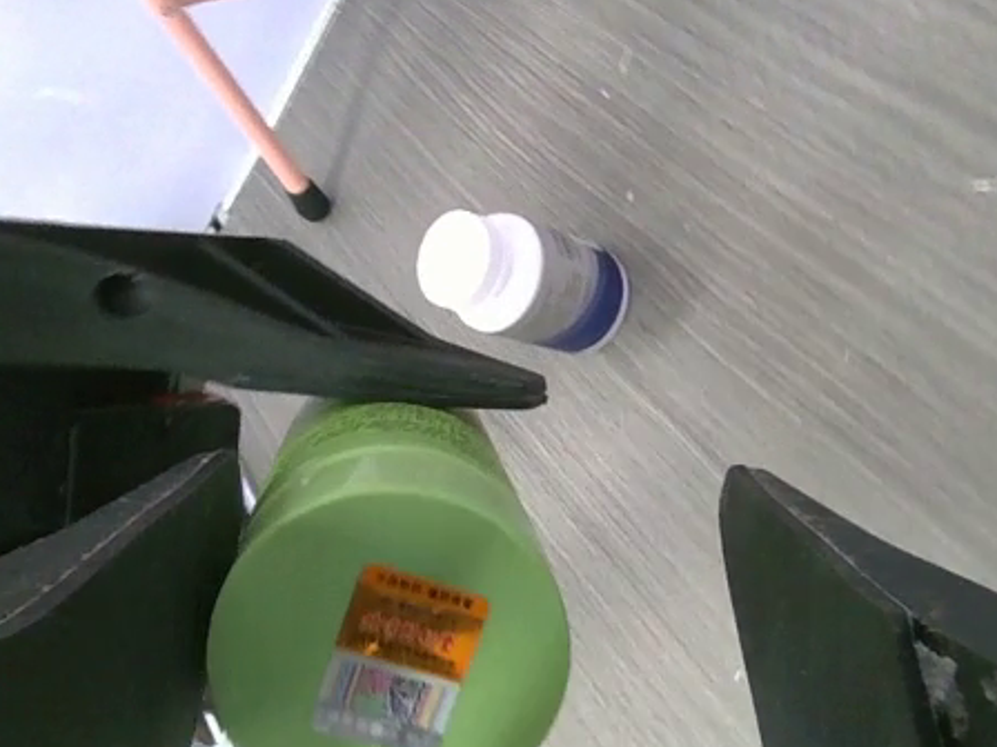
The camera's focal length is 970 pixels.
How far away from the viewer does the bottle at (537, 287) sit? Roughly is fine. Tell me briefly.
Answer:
The distance from the camera to the bottle at (537, 287) is 0.38 m.
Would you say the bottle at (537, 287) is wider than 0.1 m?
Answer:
No.
